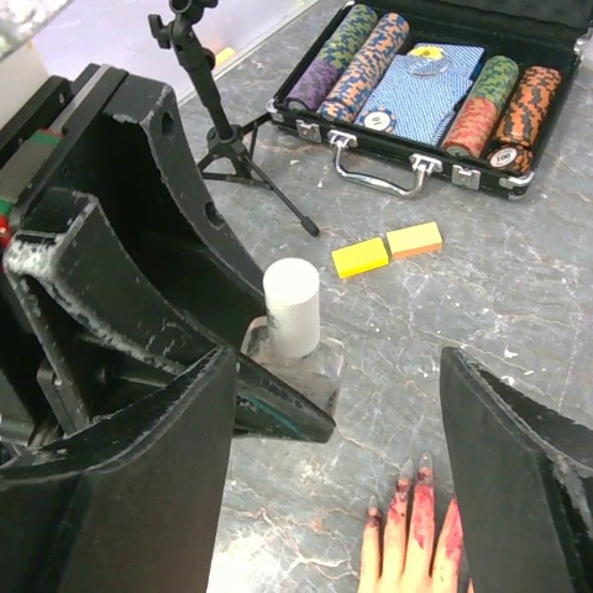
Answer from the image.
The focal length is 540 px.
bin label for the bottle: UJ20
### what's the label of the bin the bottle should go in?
UJ20

### Please estimate how far the small black tripod located at <220, 111> lies ahead of the gripper tips along its pointing axis. (in meters) A rough figure will do. Tell me briefly.
Approx. 0.37 m.

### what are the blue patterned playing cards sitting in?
the open black case

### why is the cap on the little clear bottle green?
it isn't green, the cap is white

### How far do I shift left or right to line up with the small black tripod located at <220, 111>? (in meters) A rough figure will do. Tell me briefly.
0.11 m to the left or so.

### How far to go forward till I'm level with the bottle located at <293, 309>? (in meters) A rough figure will do. Tell me briefly.
Roughly 0.01 m.

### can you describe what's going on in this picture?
a black robot gripper is around a small clear bottle with a white cap on a grey marbled surface. behind it there's an open case of poker chips and cards, a little black tripod, and two small blocks. at the bottom edge there's a fake-looking hand with red stains on the fingers.

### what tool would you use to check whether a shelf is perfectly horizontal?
a spirit level

